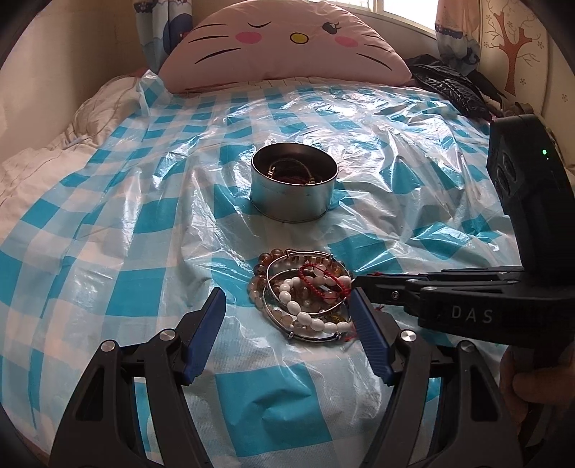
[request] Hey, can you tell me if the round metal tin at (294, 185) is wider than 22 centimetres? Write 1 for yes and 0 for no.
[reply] 0
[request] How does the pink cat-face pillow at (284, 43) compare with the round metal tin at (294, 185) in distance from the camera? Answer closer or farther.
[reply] farther
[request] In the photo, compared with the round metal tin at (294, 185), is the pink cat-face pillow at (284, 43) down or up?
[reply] up
